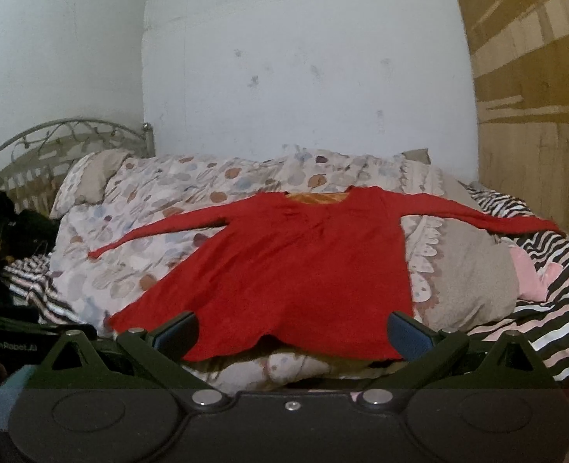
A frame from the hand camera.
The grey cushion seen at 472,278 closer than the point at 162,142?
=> Yes
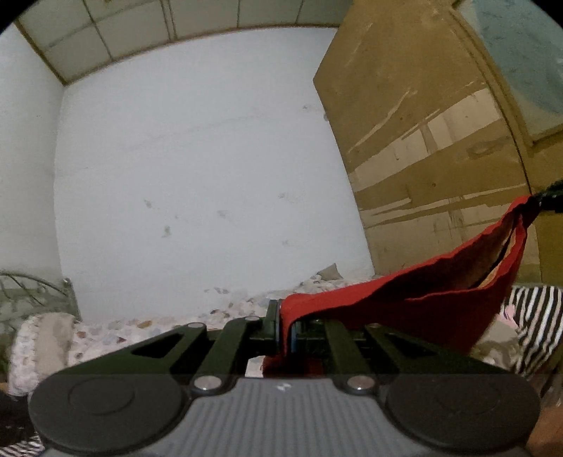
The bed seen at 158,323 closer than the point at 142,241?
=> Yes
